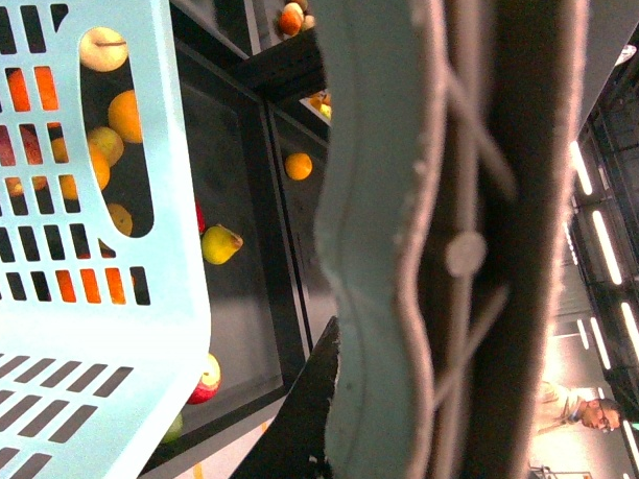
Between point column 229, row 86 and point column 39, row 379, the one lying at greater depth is point column 229, row 86.
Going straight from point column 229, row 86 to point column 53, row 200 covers 0.760 m.
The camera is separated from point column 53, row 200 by 0.239 m.
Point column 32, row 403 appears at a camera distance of 0.220 m.
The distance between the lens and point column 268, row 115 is 1.074 m.
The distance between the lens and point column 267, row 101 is 1.080 m.
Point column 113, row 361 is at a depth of 0.238 m.
